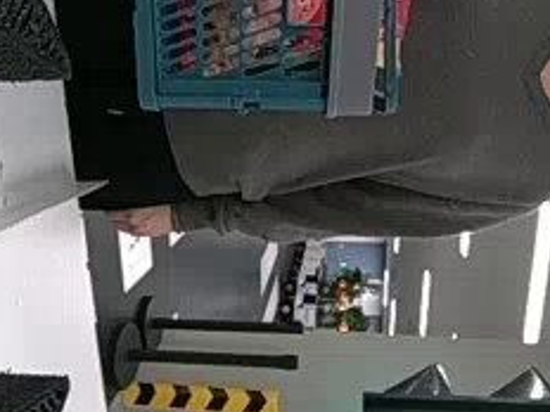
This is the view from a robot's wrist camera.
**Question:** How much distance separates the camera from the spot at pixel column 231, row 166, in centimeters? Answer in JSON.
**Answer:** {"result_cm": 69.6}

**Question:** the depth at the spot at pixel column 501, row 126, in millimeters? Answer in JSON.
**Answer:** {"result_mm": 657}

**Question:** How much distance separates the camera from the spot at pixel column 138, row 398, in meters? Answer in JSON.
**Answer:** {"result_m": 2.550}

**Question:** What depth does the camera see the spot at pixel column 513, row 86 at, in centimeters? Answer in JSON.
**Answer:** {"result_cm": 64.1}

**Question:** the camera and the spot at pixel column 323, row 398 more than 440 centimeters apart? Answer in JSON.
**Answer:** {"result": false}

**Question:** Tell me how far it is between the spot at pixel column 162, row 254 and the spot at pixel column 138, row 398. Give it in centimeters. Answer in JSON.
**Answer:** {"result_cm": 91.1}

